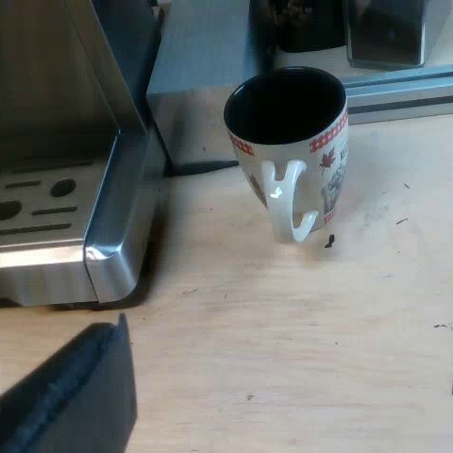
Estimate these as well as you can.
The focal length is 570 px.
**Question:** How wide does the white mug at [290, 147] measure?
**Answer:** Around 7.4cm

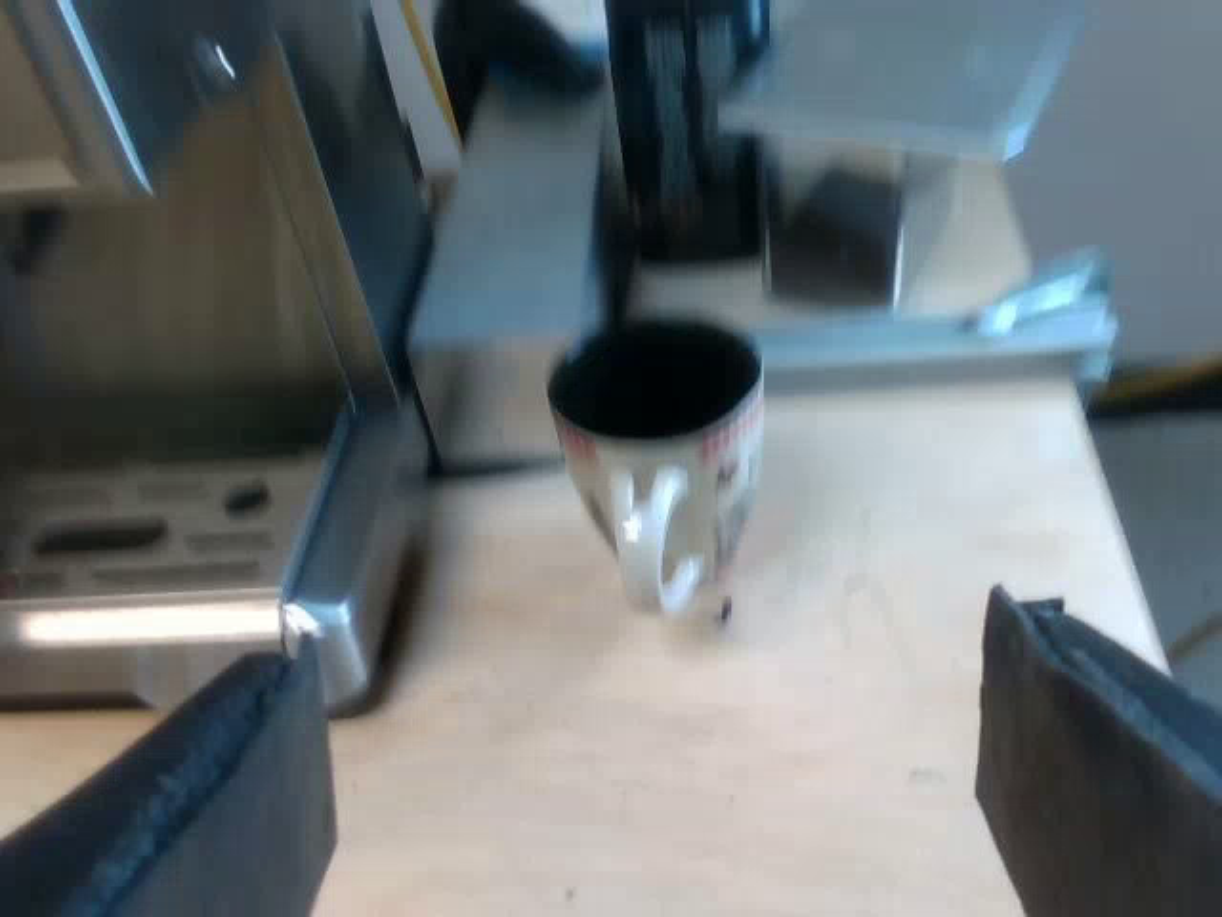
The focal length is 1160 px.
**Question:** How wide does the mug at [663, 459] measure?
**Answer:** Around 7.4cm

